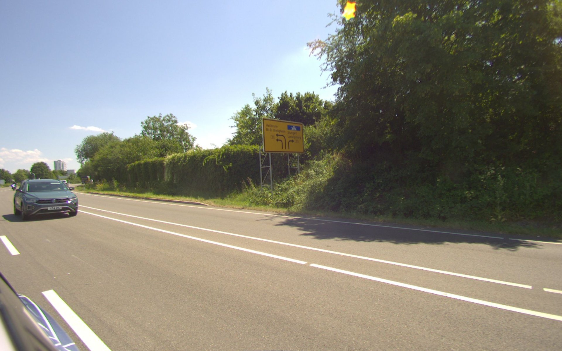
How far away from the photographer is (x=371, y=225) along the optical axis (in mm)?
8927

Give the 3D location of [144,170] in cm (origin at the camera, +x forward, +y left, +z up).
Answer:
(2896, 1311, 38)

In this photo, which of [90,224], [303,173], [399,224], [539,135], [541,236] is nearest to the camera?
[541,236]

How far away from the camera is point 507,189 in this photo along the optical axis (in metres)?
9.97

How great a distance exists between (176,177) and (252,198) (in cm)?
1058

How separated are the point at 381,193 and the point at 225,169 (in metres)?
9.88

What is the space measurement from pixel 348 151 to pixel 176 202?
10.9 metres

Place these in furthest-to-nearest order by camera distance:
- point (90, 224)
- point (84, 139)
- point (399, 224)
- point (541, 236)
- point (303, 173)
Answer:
point (84, 139), point (303, 173), point (90, 224), point (399, 224), point (541, 236)

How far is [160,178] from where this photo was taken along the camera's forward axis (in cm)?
2618

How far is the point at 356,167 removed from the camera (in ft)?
52.3

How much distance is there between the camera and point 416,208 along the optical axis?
415 inches

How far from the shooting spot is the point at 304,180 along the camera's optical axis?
1657cm

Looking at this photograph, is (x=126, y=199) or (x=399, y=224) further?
(x=126, y=199)

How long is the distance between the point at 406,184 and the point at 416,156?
4.15ft

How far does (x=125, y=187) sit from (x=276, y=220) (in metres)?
29.6

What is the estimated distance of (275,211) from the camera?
12.7 meters

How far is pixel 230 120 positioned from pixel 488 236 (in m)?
24.0

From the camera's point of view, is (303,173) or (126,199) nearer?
(303,173)

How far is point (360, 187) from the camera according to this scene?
558 inches

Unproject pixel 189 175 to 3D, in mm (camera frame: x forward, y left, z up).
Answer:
(21828, 6518, -40)

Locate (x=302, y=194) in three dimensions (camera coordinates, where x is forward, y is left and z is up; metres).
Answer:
(14.76, -1.31, -0.97)

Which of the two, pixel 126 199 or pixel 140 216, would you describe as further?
pixel 126 199

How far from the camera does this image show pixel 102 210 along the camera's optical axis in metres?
14.8
